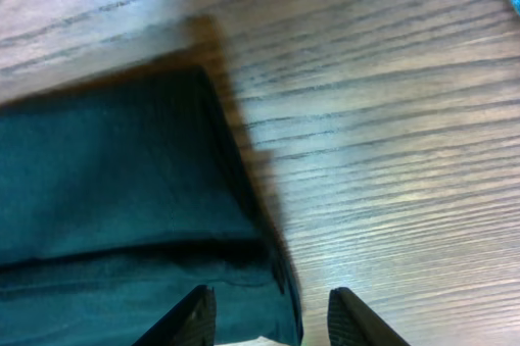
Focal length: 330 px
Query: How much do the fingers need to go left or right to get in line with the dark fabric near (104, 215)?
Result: 75 millimetres left.
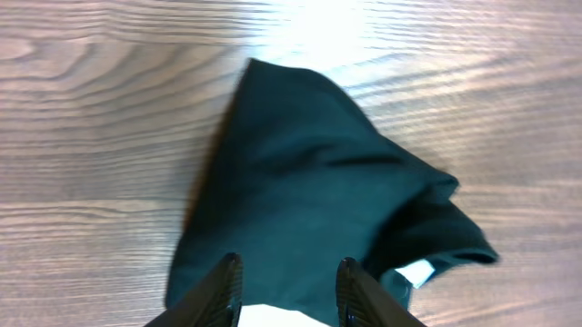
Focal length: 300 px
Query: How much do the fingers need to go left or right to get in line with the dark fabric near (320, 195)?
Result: 24 millimetres right.
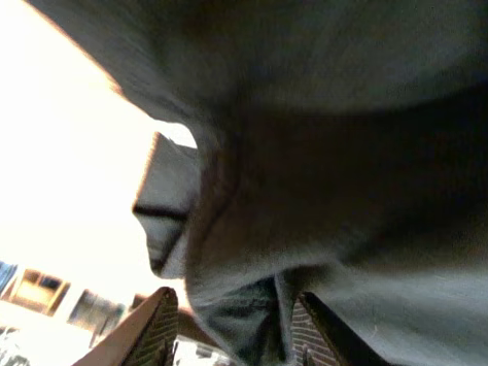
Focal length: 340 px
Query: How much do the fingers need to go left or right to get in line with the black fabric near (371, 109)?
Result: 35 millimetres right.
